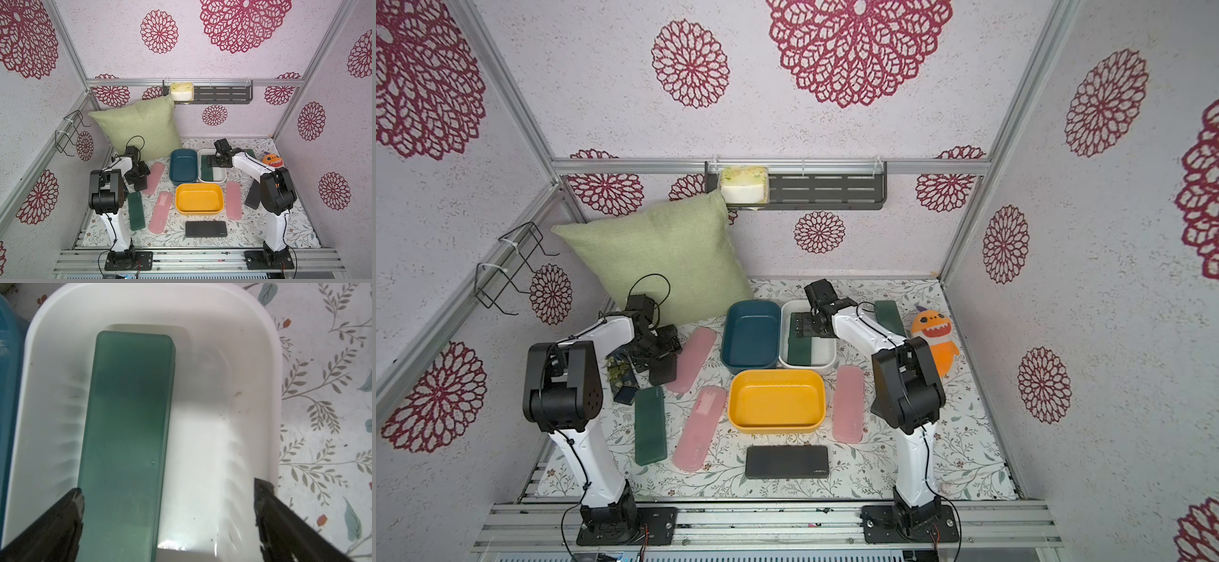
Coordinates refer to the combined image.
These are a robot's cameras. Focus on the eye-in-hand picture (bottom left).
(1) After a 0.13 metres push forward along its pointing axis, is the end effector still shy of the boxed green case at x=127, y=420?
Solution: nope
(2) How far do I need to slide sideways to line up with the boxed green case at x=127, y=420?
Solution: 0.035 metres to the left
